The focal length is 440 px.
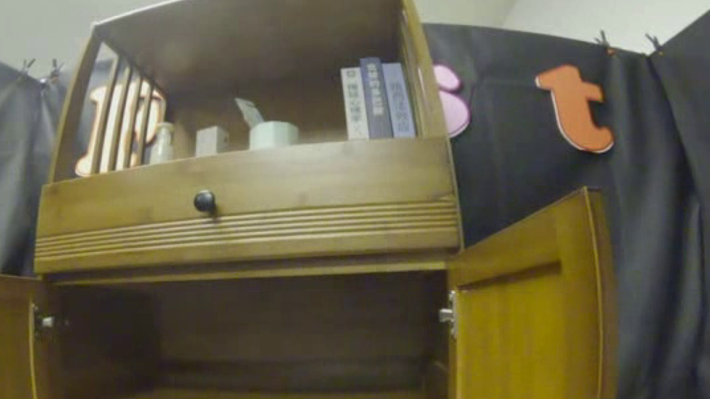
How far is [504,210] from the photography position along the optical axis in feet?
2.818

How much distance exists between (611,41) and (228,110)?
3.874ft

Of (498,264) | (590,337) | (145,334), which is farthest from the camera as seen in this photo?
(145,334)

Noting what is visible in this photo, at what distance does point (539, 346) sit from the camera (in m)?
0.221

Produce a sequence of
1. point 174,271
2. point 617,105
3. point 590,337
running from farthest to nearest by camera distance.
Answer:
point 617,105 → point 174,271 → point 590,337

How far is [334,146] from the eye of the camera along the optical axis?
1.488 ft

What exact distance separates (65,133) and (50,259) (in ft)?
0.660

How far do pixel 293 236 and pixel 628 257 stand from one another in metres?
0.822

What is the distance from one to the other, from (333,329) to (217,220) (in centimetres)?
42.7

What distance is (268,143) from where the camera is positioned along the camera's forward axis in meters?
0.596

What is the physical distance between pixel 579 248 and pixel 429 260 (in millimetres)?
259

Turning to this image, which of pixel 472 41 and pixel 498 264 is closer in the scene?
pixel 498 264

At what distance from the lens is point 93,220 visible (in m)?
0.410

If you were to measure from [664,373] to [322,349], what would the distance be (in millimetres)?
837

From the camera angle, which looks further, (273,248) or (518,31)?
(518,31)

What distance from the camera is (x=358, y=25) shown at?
0.717 metres

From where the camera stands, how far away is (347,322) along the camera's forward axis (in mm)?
755

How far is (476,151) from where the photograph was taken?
0.901 m

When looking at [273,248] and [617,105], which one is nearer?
[273,248]

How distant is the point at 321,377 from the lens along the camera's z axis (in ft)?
2.368

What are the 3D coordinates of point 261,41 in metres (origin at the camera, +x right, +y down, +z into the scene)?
(-0.159, -0.341, 0.731)

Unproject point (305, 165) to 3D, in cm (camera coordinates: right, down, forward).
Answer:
(-5.1, -4.2, 44.4)

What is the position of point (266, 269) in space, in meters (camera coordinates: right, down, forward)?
(-0.090, 0.081, 0.422)
